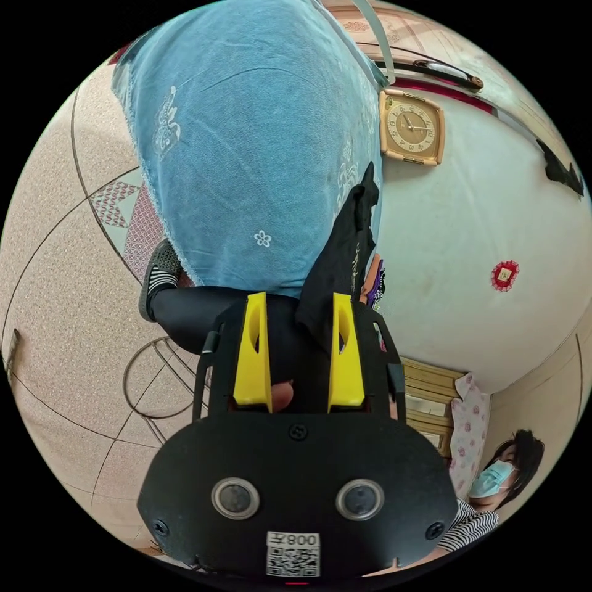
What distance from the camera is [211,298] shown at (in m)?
0.337

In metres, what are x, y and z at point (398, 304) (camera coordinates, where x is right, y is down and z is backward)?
(1.143, 0.042, -1.768)

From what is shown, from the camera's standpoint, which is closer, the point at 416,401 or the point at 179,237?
the point at 179,237

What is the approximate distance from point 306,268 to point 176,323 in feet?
1.047

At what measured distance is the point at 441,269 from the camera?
1.221 metres

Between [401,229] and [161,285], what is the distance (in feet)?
5.255

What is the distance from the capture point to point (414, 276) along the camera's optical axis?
1430 mm

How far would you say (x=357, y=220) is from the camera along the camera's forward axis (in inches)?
18.45

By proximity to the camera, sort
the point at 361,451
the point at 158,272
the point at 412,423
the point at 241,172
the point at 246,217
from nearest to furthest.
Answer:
the point at 361,451, the point at 241,172, the point at 246,217, the point at 158,272, the point at 412,423

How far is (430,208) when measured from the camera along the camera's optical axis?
952 mm

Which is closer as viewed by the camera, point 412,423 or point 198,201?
point 198,201

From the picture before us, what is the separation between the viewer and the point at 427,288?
1.436m

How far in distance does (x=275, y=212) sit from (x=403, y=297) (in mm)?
1870

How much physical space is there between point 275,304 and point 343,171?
11.60 inches

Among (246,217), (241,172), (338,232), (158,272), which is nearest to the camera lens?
(241,172)

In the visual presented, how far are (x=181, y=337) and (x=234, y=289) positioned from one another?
6.75 inches

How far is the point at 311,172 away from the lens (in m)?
0.184

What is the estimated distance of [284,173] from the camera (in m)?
0.170

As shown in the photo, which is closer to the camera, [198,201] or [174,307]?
[198,201]

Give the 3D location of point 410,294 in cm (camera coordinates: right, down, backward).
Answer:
(118.6, -7.1, -158.8)

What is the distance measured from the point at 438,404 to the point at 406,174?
290.2 centimetres

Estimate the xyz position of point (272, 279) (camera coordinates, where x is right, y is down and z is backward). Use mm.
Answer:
(-43, -39, -298)

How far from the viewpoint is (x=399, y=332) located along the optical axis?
6.780 ft
